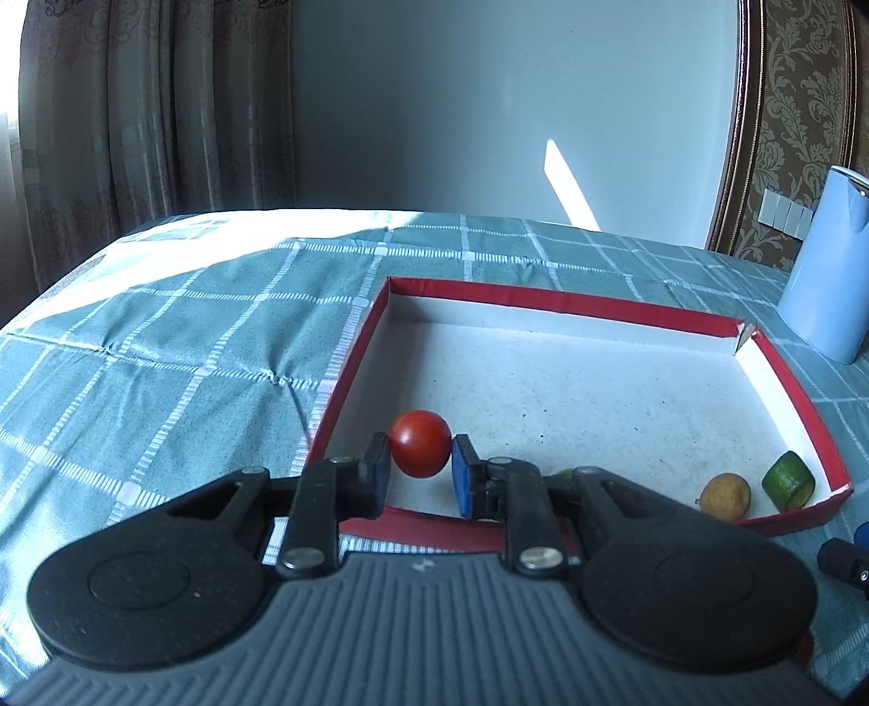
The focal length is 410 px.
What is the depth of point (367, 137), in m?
1.032
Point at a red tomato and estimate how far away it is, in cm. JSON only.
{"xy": [421, 440], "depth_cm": 13.9}
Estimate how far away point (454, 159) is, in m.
0.999
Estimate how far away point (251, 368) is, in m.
0.249
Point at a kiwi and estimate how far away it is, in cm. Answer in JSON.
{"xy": [725, 498], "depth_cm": 14.7}
